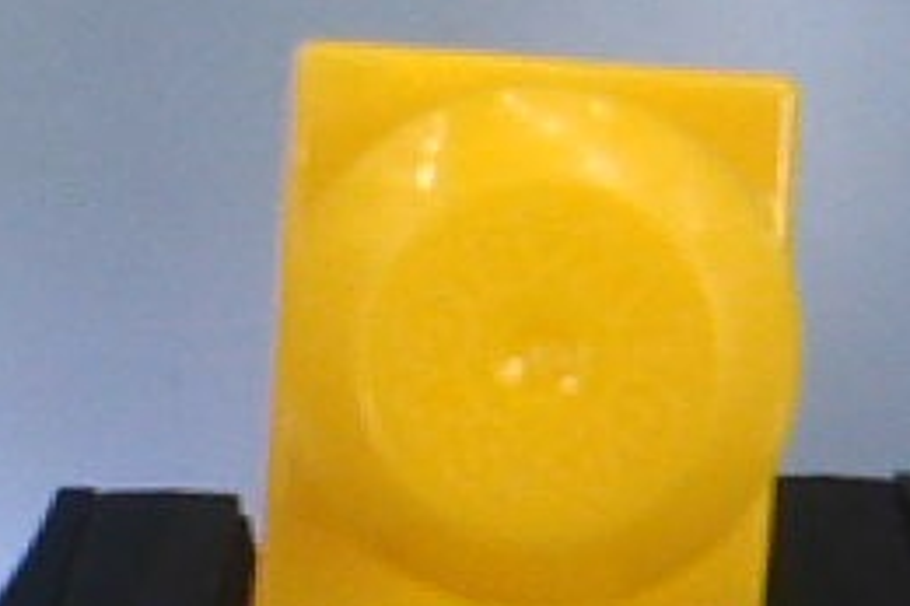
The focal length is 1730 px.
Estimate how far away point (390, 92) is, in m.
0.11
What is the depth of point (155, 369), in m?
1.06
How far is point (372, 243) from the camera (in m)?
0.11
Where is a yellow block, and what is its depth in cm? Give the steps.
Position in the image: (537, 348)
Edge pixels: (266, 541), (762, 581)
Span in pixels = √((762 - 266)² + (581 - 541)²) = 498 px
Actual span ≈ 3.3 cm
Distance from the camera = focal length · actual span / span in pixels = 1730 · 3.3 / 498 = 11.5 cm
